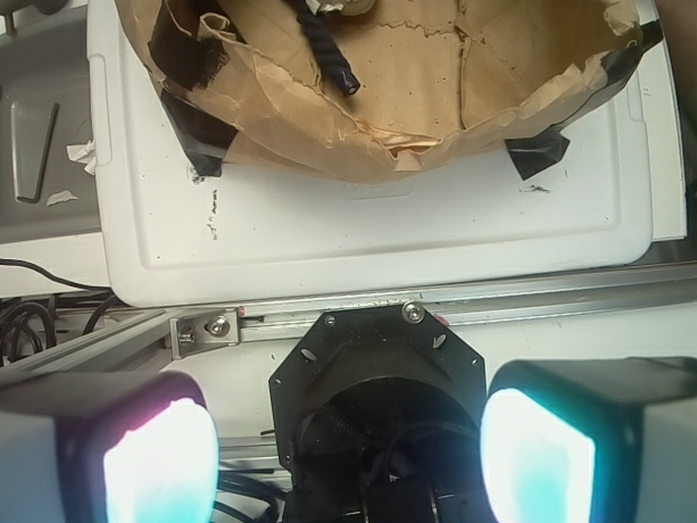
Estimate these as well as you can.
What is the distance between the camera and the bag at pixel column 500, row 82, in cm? 28.0
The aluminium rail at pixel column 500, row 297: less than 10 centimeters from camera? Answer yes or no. No
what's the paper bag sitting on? a white plastic lid or board
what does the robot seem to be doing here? it looks like it's putting things into or taking them out of an open brown paper bag, though the gripper isn't visibly holding anything.
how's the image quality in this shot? it's a bit soft and hazy, with the glowing fingertips badly overexposed.
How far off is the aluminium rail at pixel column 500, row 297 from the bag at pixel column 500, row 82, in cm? 16.3
